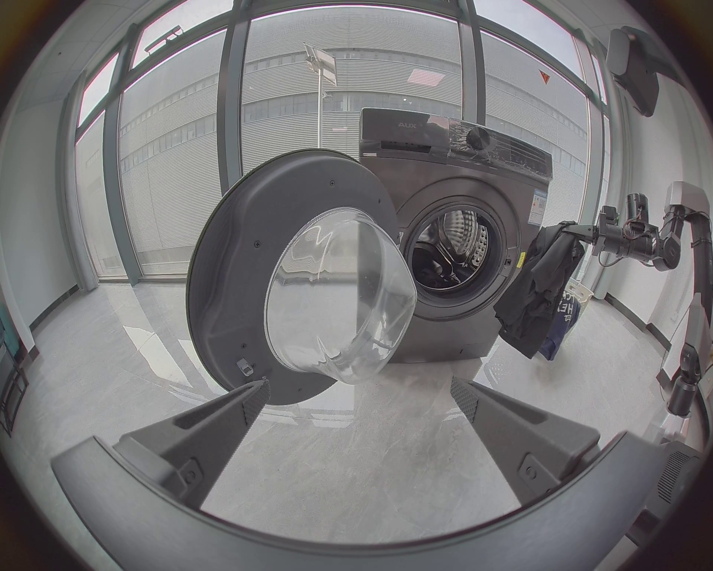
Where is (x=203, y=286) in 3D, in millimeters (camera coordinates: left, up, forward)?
(152, -1, 161)

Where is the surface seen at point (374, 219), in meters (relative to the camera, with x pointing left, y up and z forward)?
(-0.035, 0.124, 0.355)

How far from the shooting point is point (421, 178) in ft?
1.401

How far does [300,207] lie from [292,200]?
0.014m

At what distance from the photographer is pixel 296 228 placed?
0.220m

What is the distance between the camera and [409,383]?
0.676 meters

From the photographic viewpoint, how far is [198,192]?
1.010 m

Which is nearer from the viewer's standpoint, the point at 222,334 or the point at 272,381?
the point at 222,334

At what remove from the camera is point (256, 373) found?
23.3cm

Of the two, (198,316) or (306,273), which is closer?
(198,316)

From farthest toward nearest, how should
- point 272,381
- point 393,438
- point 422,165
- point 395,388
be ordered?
point 395,388, point 393,438, point 422,165, point 272,381

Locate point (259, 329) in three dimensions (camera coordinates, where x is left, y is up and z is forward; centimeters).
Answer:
(11.9, -5.5, 22.1)

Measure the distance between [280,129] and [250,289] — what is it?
4.306 feet

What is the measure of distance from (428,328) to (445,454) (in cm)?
42.0

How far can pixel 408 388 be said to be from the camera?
65.8 centimetres

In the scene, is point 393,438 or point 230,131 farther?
point 230,131

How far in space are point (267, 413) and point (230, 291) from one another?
58.9cm

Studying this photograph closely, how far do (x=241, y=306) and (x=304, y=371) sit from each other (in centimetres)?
17.2

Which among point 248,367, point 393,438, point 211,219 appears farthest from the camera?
point 393,438

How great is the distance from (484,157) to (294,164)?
1.562 ft

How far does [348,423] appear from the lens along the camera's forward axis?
1.771ft

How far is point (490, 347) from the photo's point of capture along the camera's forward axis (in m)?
0.712

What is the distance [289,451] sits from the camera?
44.4 cm
